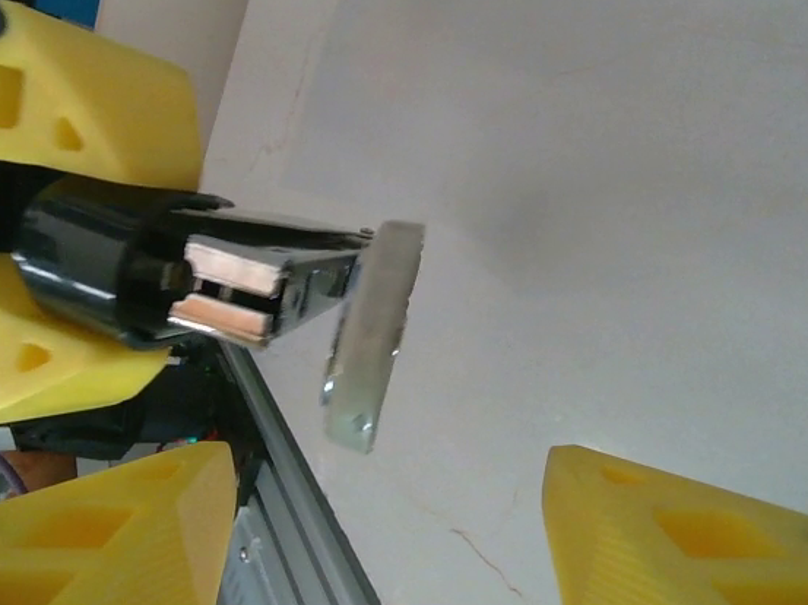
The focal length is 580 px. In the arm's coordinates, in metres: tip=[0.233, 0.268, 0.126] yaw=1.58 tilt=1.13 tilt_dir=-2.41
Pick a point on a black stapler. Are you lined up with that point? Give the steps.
Black stapler: at (107, 265)
Spot straight below the gripper: (726, 454)
Gap right in the picture ≈ -0.008 m
Gap up in the picture ≈ 0.028 m
Picture right, in the arm's axes = (cos(yaw), sin(yaw)) = (cos(1.58), sin(1.58)) = (-0.009, 1.000)
Picture up, in the arm's axes = (-sin(yaw), cos(yaw)) = (-1.000, -0.009)
Move = gap right · picture right + gap up · picture up = -0.008 · (-0.009, 1.000) + 0.028 · (-1.000, -0.009) = (-0.028, -0.008) m
Goal = tip + move = (0.233, 0.268) + (-0.028, -0.008) = (0.205, 0.260) m
Distance to move = √((-0.028)² + (-0.008)²) = 0.029 m
Lined up (within 0.02 m)? 0.029 ≥ 0.02, so no
